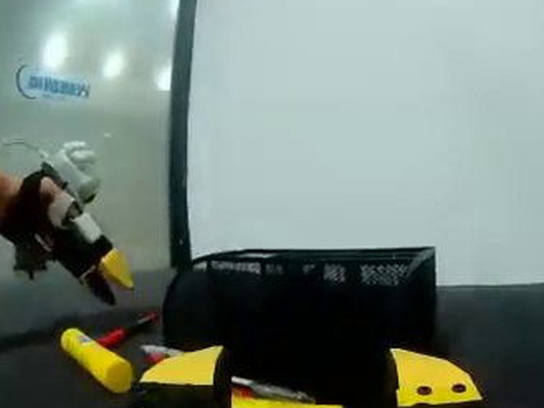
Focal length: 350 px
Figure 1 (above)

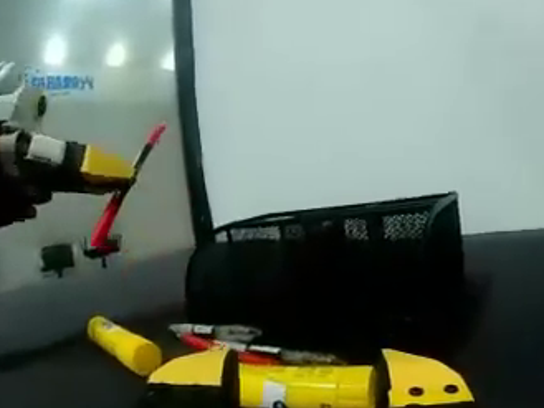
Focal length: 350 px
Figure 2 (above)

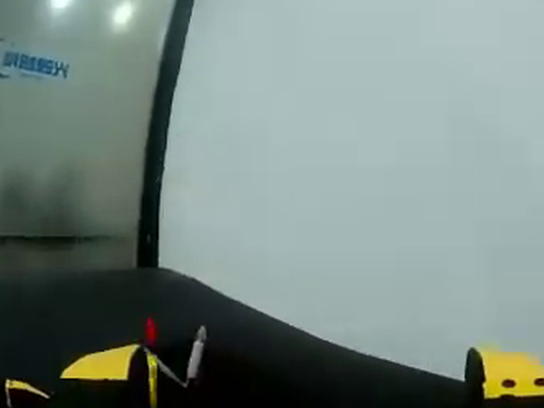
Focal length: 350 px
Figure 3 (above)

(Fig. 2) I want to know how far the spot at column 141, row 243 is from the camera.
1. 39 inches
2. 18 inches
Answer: 1
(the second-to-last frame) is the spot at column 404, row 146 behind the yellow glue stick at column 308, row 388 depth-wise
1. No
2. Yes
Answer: 2
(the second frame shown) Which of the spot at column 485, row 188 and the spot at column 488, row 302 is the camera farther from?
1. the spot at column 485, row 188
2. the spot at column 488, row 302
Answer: 1
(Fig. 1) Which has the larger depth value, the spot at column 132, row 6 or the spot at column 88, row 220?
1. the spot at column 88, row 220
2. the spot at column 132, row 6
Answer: 2
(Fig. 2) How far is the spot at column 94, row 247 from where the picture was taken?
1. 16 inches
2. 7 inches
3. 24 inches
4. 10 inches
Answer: 4
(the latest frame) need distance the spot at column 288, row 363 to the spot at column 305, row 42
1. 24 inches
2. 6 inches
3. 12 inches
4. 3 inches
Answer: 1
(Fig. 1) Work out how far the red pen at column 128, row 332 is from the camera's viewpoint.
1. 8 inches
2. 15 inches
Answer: 2
